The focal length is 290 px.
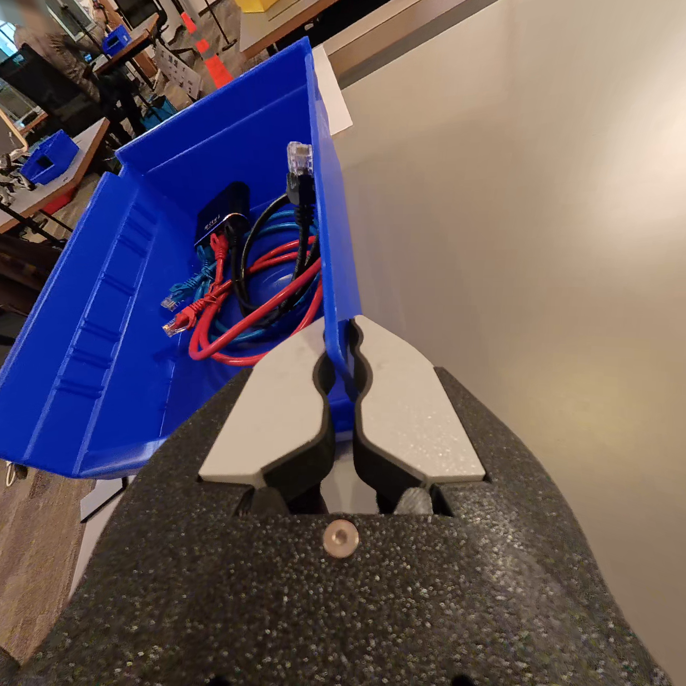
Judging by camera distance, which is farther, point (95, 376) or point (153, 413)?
point (153, 413)

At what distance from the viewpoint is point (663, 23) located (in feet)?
0.768

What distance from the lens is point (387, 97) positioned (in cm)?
33.8

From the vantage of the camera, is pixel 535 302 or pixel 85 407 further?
pixel 85 407

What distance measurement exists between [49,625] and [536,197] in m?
2.049

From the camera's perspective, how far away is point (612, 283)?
0.545 ft

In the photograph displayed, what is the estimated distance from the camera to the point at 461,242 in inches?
8.52

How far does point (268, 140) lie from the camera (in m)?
0.282

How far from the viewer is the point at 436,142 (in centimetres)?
27.4

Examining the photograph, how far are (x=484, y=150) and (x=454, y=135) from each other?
0.040 meters

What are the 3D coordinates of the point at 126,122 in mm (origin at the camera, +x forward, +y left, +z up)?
(3369, 2533, 2579)

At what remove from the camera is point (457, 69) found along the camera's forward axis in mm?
312

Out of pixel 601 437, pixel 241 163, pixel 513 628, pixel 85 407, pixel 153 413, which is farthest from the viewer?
pixel 241 163

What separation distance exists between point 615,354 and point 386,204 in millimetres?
201

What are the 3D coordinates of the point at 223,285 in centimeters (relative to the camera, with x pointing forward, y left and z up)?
(26.0, 10.8, 5.2)

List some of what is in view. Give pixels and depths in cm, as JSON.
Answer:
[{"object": "small black switch", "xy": [222, 215], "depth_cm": 29.3}, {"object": "white sheet", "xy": [334, 100], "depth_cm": 38.2}, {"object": "beige table", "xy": [519, 260], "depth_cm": 19.3}, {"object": "blue bin", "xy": [111, 334], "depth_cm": 22.9}]

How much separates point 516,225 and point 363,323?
16.4cm

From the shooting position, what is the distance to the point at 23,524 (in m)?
1.477
